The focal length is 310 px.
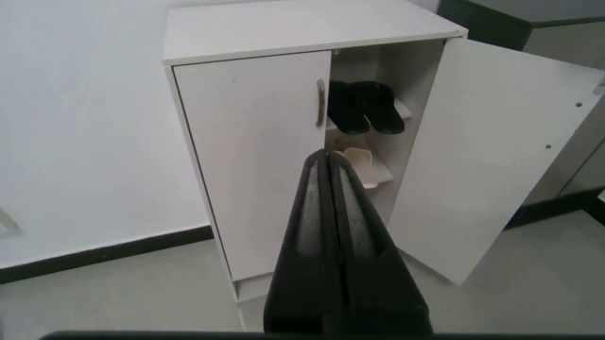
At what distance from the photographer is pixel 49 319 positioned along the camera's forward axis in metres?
0.95

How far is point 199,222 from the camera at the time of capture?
3.578ft

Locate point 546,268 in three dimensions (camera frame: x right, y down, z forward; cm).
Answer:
(91.5, 35.4, 114.8)

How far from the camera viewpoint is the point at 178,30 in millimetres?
521

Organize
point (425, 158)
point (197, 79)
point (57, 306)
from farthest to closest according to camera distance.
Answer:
point (57, 306) → point (425, 158) → point (197, 79)

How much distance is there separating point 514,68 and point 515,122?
0.10 meters

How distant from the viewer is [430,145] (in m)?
0.72

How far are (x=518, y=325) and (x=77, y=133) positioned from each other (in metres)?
1.42

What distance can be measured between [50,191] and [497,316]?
141.8 centimetres

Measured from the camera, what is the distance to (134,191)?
3.044 feet

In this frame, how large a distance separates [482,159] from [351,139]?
42.1cm

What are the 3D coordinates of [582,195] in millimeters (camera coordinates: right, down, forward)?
(1167, 92, 1278)

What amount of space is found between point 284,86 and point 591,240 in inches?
56.96

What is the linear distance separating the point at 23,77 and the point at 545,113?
3.403ft

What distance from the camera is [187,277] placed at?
1.05 meters

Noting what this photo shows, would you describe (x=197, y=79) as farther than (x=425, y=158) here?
No

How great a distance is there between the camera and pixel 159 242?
3.559ft

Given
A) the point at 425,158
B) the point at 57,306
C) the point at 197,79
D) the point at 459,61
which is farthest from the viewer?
the point at 57,306

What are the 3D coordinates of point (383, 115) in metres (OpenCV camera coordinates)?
(0.193, -0.136, 0.729)

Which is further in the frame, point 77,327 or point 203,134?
point 77,327

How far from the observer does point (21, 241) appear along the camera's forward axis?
940 millimetres

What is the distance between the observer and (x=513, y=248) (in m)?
1.20

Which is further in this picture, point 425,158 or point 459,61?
point 425,158
